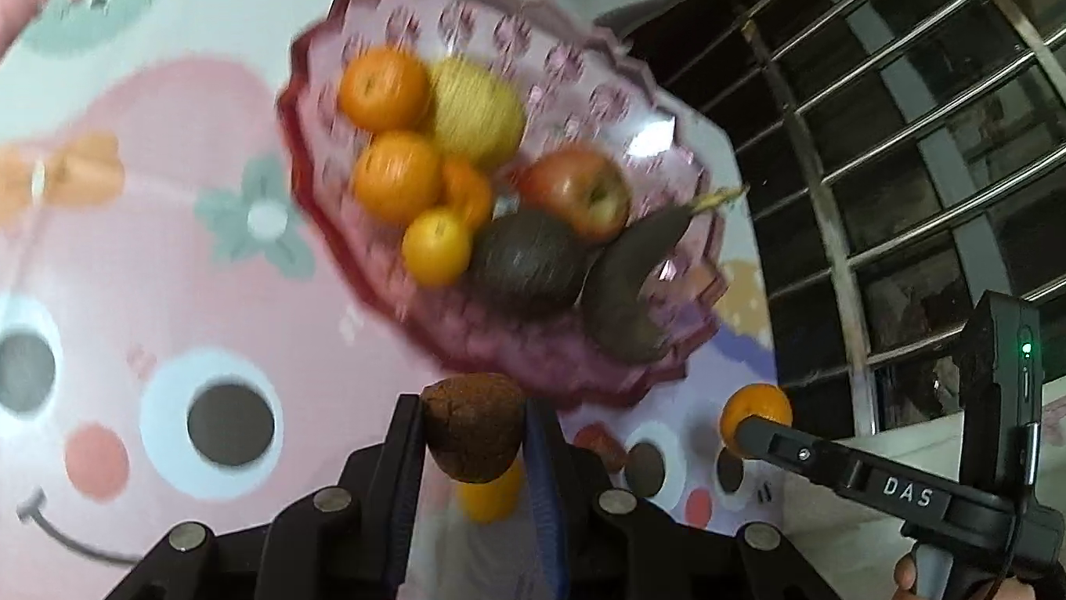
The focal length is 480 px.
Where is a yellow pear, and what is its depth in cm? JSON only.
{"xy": [475, 120], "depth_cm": 23.0}
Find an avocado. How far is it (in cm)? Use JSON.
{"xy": [528, 269], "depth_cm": 20.3}
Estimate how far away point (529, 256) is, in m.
0.203
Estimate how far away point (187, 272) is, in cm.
20.5
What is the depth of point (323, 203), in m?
0.174
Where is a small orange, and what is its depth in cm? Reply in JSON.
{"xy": [384, 88], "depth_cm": 20.2}
